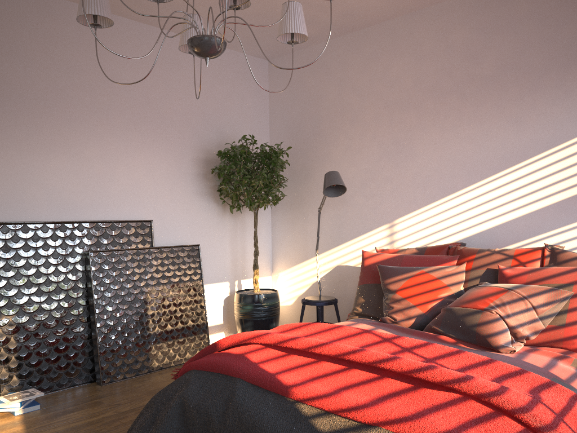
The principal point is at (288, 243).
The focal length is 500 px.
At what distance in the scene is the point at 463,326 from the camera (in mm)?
2783

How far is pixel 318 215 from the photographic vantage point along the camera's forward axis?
15.0 feet

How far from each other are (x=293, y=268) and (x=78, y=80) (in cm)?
262

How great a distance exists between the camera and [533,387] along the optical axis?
1.97 m

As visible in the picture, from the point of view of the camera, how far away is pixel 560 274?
2911mm

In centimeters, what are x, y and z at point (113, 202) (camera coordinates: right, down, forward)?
(-143, -34, 409)

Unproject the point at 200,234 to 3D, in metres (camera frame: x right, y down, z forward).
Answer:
(-0.83, -0.09, 4.72)

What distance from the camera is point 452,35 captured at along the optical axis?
12.7 ft

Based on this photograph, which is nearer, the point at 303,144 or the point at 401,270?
the point at 401,270

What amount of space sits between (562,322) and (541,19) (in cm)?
212

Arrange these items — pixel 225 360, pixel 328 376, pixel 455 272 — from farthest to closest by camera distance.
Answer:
pixel 455 272 > pixel 225 360 > pixel 328 376

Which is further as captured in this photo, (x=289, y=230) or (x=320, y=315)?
(x=289, y=230)

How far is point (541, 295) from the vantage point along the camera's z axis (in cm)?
276

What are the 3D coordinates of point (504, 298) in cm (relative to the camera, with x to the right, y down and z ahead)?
(120, 30, 278)

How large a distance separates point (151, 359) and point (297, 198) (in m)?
2.13

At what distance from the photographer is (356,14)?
414cm

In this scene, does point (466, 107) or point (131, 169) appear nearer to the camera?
point (466, 107)

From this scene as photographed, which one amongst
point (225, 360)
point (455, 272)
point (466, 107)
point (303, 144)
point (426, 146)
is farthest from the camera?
point (303, 144)

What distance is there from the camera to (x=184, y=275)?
172 inches

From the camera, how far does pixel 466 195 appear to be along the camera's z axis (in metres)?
3.87

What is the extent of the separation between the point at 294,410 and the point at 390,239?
252 centimetres

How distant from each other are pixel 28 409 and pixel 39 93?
7.28 feet

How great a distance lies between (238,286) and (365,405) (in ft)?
10.7
